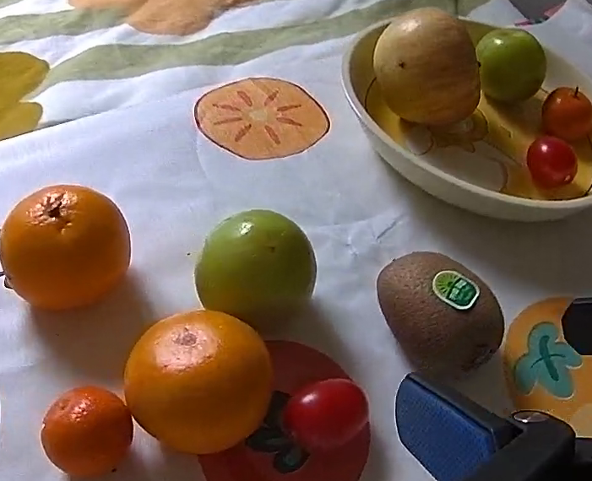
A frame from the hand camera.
The flowered striped quilt at x=7, y=8 appears at a camera distance of 79.9 centimetres.
The camera's distance to the green apple at x=256, y=262 is greater than its distance to the small orange mandarin at x=87, y=429 by 4.4 centimetres.
Checking the spot at pixel x=294, y=307 against the large round orange at x=197, y=381, the one with less depth is the large round orange at x=197, y=381.
Measured from the camera, the spot at pixel x=560, y=68 is 42.9 centimetres away.
The red cherry tomato at x=325, y=413 appears at a camera distance of 24.0 centimetres.
The depth at the spot at pixel x=368, y=88 is 39.7 centimetres.
Of the two, the spot at pixel x=476, y=309 and the spot at pixel x=482, y=125, the one nearest the camera is the spot at pixel x=476, y=309.
The distance between the camera and the spot at pixel x=119, y=156 comes out to 35.8 centimetres.
